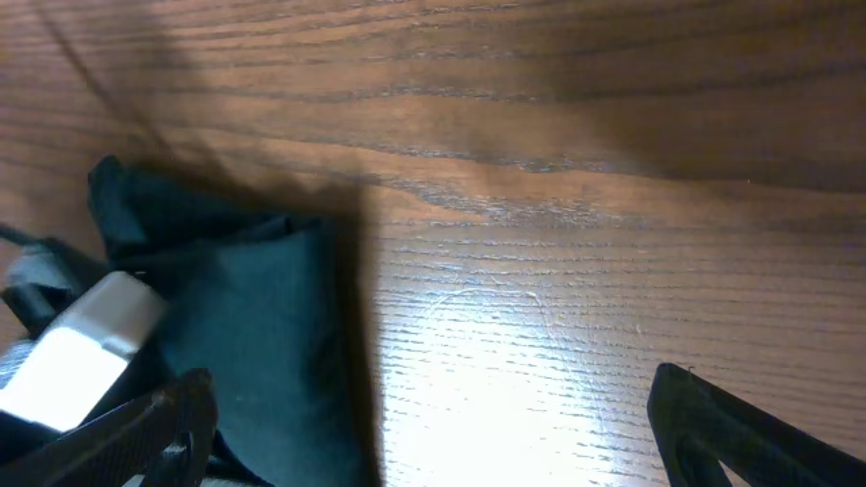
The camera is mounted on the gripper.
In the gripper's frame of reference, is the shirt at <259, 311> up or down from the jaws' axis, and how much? You'd move 32 millimetres down.
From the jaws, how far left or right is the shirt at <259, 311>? 71 millimetres left, approximately.
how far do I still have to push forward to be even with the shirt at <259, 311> 82 millimetres or so.
